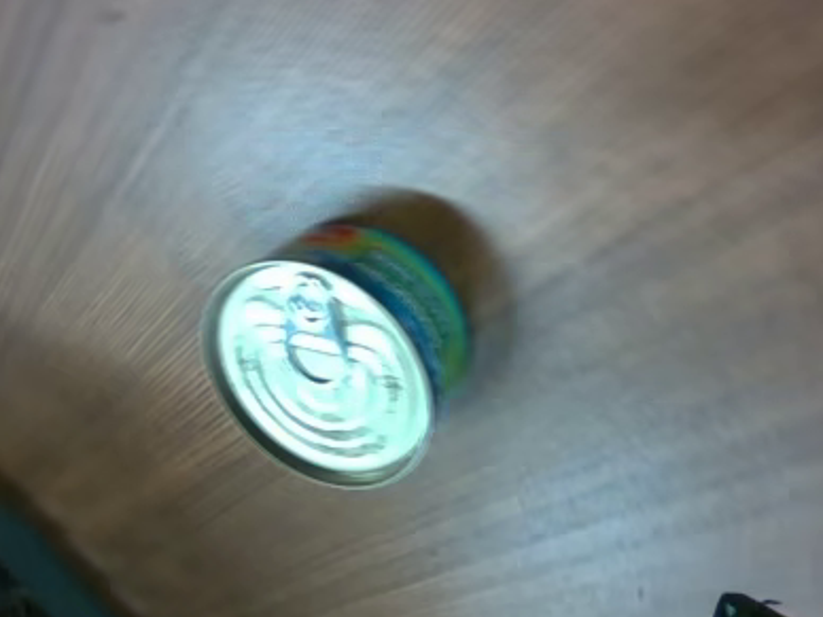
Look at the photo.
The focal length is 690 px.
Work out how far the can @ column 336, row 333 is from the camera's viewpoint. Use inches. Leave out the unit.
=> 7.3
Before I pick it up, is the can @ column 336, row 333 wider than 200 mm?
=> No.
